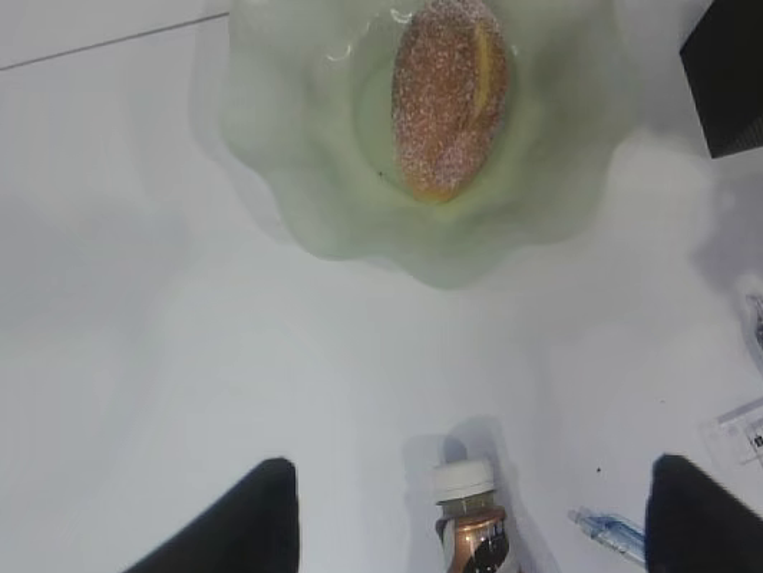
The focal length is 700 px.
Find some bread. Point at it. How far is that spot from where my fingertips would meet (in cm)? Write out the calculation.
Where the fingertips would meet: at (473, 507), depth ≈ 12.0 cm
Bread: at (451, 78), depth ≈ 36.0 cm
Ahead = object depth − fingertip depth = 36.0 − 12.0 = 24.0 cm
Right of the fingertips ≈ -0.7 cm
Down from the fingertips ≈ -15.5 cm
Distance = √(ahead² + right² + down²) = √(24.0² + (-0.7)² + (-15.5)²) = 28.6 cm
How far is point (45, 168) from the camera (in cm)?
41.1
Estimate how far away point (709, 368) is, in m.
0.414
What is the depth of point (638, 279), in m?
0.419
